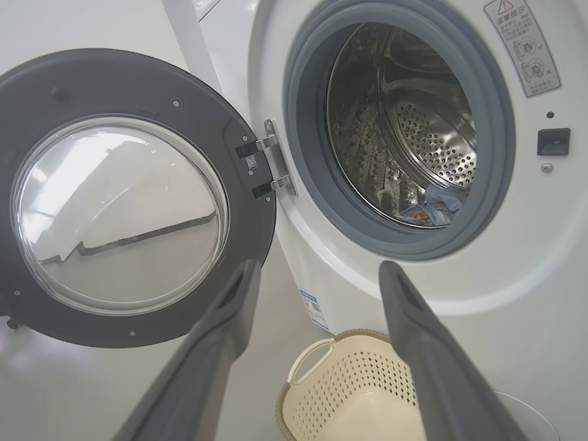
Tell me which of the point at column 112, row 196 and the point at column 361, row 273 sits nearer to the lens. point at column 112, row 196
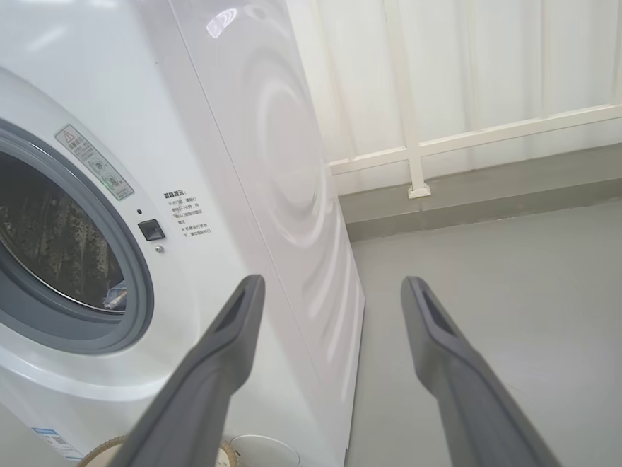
Tell me which of the point at column 324, row 387 and the point at column 216, row 32 sits nearer to the lens. point at column 216, row 32
